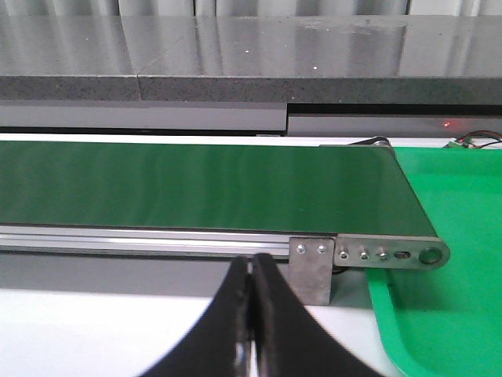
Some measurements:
the green tray at (440, 316) along-axis distance ahead of gripper (inches):
5.6
fingers-to-green tray at (440, 316) vertical offset, gripper frame (inches; count down as positive):
5.2
the green tray at (440, 316) lateral offset from the jaws (inches; positive means right):
5.7
